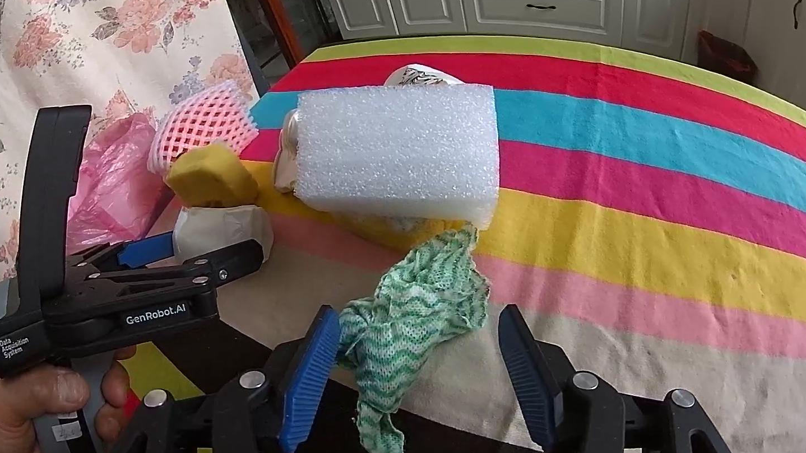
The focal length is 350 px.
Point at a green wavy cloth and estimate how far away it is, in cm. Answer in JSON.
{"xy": [432, 297], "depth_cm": 12.9}
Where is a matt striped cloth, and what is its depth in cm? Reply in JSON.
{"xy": [675, 231], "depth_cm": 15.1}
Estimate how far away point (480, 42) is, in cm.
32.0
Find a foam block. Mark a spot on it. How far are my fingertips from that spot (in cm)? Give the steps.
Where the fingertips would meet: at (420, 324), depth ≈ 12.9 cm
Foam block: at (376, 150), depth ≈ 13.2 cm
Forward = object depth − fingertip depth = 13.2 − 12.9 = 0.3 cm
Right of the fingertips ≈ -1.7 cm
Down from the fingertips ≈ -6.7 cm
Distance = √(forward² + right² + down²) = √(0.3² + (-1.7)² + (-6.7)²) = 6.9 cm
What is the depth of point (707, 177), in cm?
16.5
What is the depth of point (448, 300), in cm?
13.2
